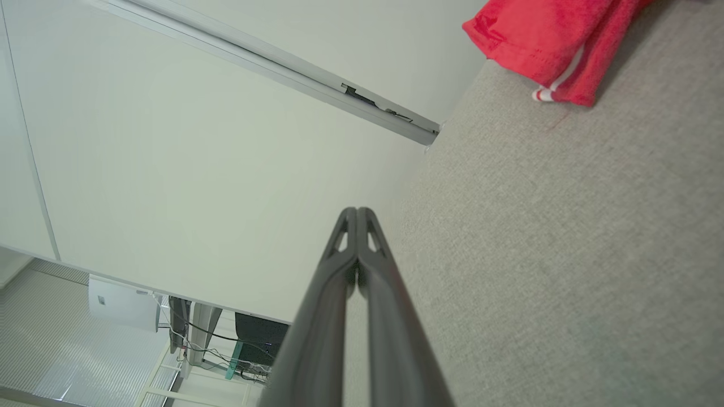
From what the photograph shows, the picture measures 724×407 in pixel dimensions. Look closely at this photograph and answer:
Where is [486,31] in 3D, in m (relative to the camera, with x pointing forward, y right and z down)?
(0.236, 0.110, -0.146)

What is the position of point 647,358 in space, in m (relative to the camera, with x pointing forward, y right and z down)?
(0.112, 0.125, 0.069)

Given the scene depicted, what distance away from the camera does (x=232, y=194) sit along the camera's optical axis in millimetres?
826

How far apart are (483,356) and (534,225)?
0.097 meters

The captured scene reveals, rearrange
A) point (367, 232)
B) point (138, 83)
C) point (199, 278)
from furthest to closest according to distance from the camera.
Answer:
1. point (199, 278)
2. point (138, 83)
3. point (367, 232)

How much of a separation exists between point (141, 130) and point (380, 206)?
26.53 inches

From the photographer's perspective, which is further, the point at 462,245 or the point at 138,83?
the point at 138,83

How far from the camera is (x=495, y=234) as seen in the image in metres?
0.214

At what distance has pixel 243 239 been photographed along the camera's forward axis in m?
0.936

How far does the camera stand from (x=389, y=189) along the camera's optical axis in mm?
794

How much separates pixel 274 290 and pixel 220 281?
8.19 inches

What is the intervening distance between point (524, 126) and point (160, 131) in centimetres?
82.1

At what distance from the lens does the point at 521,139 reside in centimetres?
22.5

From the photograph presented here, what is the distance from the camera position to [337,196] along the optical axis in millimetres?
821

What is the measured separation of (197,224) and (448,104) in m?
0.837

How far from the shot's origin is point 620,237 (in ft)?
0.447

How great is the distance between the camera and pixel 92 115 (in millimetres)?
686

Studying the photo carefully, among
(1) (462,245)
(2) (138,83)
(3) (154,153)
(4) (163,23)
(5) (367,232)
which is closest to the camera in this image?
(5) (367,232)

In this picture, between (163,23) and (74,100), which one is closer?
(163,23)

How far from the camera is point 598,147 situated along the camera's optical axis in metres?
0.163

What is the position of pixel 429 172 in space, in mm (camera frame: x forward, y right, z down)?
(377, 94, -37)

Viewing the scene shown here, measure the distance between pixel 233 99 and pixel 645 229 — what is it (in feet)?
2.417

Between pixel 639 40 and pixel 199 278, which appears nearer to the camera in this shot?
pixel 639 40
